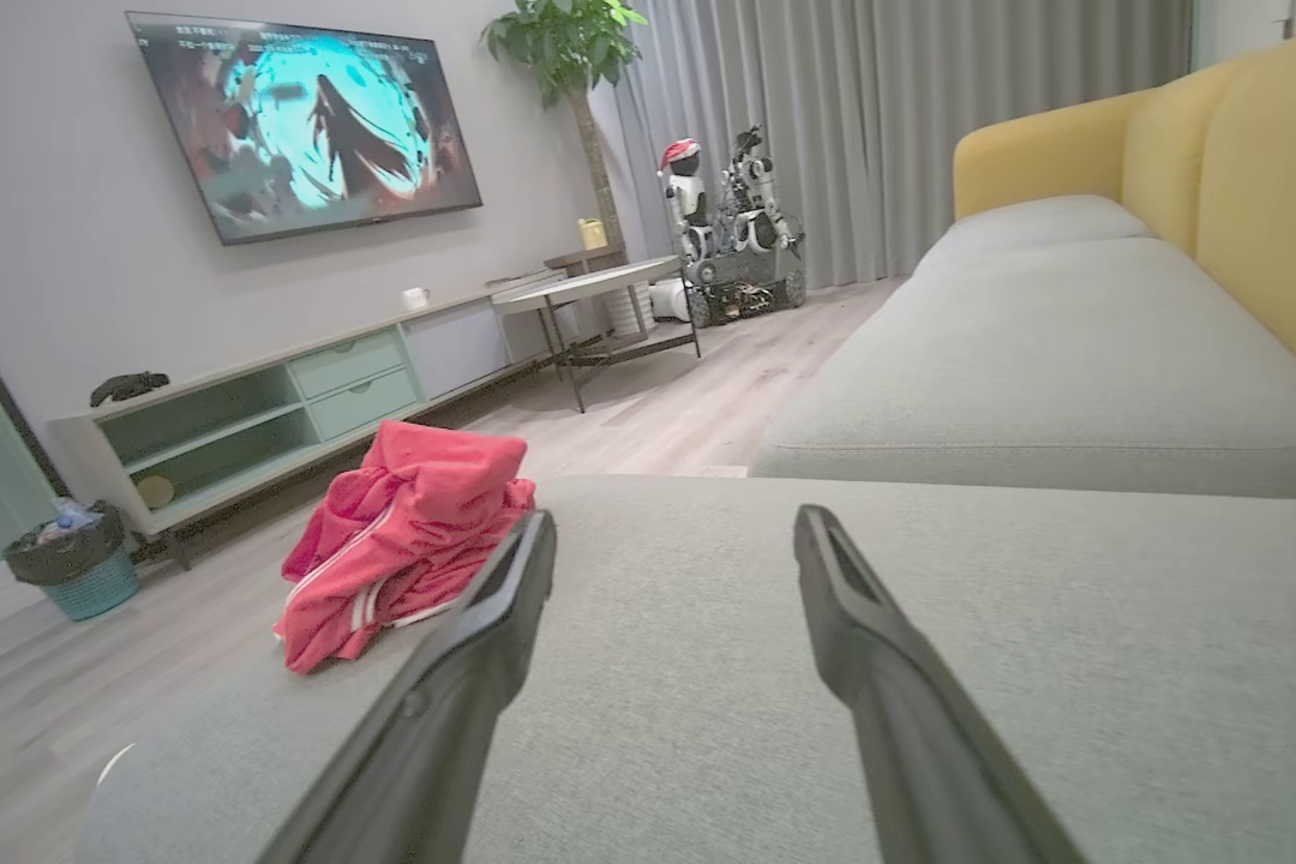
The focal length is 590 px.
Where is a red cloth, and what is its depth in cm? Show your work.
Pixel: (412, 520)
Edges: (288, 667), (481, 436)
Span in the image = sqrt((481 - 288)^2 + (667 - 436)^2) = 301 px
True span ≈ 20.6 cm
Distance = focal length * true span / span in the image = 590 * 20.6 / 301 = 40.4 cm
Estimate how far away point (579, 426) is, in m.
2.122
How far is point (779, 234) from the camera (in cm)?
327.6
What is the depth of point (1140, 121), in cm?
174.7
